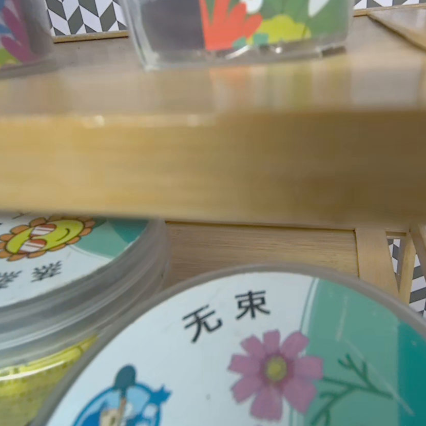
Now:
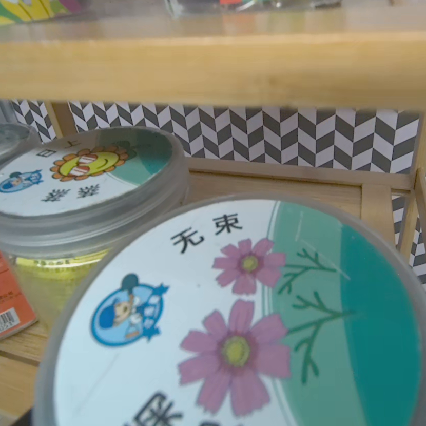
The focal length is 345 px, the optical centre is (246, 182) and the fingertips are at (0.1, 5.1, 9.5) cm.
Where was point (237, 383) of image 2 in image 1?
out of view
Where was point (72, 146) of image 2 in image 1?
[22, 215]
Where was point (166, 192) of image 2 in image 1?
[145, 265]
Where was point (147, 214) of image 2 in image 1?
[123, 295]
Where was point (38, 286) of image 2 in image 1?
out of view
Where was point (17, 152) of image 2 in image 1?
out of view
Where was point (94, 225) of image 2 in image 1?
[54, 317]
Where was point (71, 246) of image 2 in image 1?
[22, 349]
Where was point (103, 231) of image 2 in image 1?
[66, 323]
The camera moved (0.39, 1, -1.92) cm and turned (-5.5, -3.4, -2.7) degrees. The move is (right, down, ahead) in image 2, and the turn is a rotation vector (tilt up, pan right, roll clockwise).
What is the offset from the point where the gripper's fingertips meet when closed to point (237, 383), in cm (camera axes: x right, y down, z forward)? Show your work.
In image 1: out of view, so can't triangulate
Depth ≈ 6.5 cm
Right of the camera ≈ -0.2 cm
Down from the camera ≈ 3.5 cm
From the fingertips = (right, down, depth) - fingertips = (-0.2, 3.5, 6.5) - (0.1, 5.1, 9.5) = (-0.3, -1.6, -3.0) cm
If I closed now, would that point be between the fingertips? no
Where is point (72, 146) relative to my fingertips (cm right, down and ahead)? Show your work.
In image 1: (22, 215)
Lens distortion: small, but non-square pixels can throw off triangulation
Depth ≈ 16.8 cm
Right of the camera = (x - centre x) * depth / focal length = (72 - 246) * 16.8 / 345 = -8.5 cm
Down from the camera = (y - centre y) * depth / focal length = (146 - 182) * 16.8 / 345 = -1.8 cm
From the fingertips = (right, down, depth) - fingertips = (-8.5, -1.8, 16.8) - (0.1, 5.1, 9.5) = (-8.6, -6.9, 7.3) cm
If I closed now, would that point be between the fingertips? no
